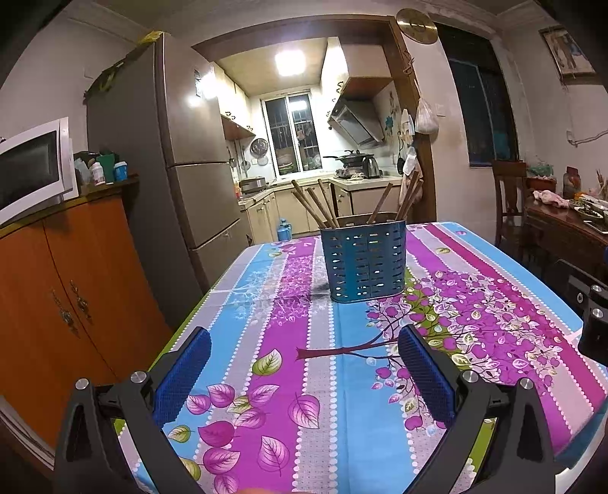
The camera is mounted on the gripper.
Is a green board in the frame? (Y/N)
N
Point to a blue slotted holder.
(x=364, y=262)
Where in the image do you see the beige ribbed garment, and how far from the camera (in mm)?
not in this picture
